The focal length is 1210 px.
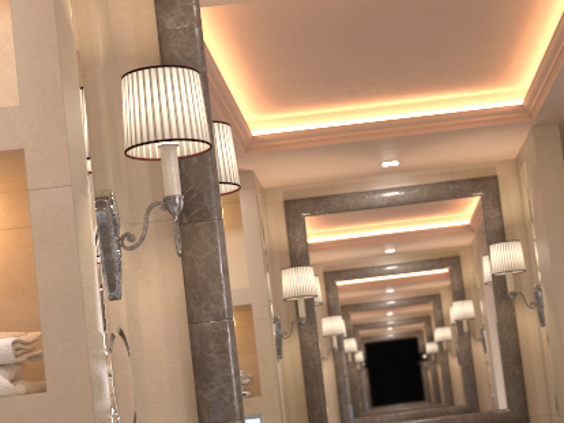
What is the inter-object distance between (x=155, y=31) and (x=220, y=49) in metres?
0.16

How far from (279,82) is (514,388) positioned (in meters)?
0.86

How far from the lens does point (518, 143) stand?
2.67 metres

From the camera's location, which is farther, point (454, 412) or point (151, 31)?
point (151, 31)

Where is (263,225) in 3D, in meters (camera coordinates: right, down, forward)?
(-0.04, 0.03, 2.69)

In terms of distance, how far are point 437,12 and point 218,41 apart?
496 millimetres

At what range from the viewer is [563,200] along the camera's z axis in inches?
104

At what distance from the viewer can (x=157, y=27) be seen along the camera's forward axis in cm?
277

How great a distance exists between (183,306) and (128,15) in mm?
673

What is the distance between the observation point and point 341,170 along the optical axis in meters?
2.69

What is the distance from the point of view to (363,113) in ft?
8.88

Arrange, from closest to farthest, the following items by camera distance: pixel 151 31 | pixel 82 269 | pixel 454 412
1. pixel 82 269
2. pixel 454 412
3. pixel 151 31

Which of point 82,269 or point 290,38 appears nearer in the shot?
point 82,269

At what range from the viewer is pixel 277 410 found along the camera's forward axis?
8.60ft

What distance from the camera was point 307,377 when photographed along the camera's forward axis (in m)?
2.63

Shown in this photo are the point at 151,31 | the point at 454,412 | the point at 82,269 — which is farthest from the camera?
the point at 151,31

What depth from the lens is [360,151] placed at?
8.84ft

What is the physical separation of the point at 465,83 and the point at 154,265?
802 millimetres

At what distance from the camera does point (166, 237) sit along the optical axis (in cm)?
272

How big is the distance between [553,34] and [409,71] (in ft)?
1.10

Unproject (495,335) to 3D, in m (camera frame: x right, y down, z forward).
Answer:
(0.47, 0.27, 2.60)

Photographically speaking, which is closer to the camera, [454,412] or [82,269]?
[82,269]

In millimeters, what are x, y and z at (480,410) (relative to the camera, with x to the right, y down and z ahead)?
(430, 432, 2583)
